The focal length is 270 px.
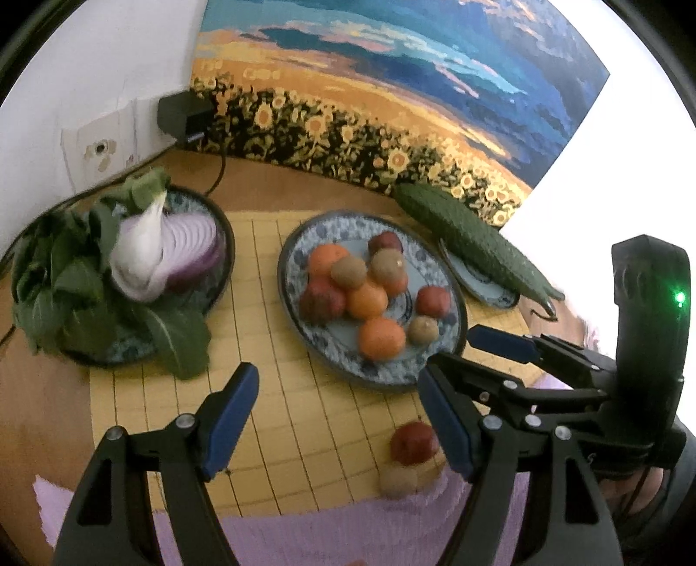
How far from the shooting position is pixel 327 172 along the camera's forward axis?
1.031 feet

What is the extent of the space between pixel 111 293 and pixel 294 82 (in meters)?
0.266

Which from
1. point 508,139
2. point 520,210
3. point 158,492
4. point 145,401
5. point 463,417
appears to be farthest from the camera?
point 520,210

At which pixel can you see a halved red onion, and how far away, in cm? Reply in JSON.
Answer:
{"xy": [174, 257], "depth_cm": 13.0}

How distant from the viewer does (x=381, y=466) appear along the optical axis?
153 mm

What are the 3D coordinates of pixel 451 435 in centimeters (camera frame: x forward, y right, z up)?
(7.1, 3.7, -4.4)

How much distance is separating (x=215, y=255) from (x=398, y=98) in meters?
0.254

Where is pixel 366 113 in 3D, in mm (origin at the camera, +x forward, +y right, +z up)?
(248, 33, 207)

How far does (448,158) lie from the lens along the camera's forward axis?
0.286 m

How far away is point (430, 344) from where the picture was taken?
19.9cm

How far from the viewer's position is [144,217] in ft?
0.408

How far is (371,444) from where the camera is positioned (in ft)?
0.528

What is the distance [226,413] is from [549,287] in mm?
422

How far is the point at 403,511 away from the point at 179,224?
0.787ft

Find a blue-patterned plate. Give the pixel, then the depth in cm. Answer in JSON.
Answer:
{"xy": [300, 248], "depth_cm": 21.6}

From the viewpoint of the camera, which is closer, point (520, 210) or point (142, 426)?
point (142, 426)

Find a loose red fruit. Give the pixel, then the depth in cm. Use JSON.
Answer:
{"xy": [413, 443], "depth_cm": 14.4}

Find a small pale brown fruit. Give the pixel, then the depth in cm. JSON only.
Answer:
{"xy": [398, 481], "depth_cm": 13.2}

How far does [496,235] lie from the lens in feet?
0.948

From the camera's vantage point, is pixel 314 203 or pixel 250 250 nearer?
pixel 250 250

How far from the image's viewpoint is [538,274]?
29.4 cm
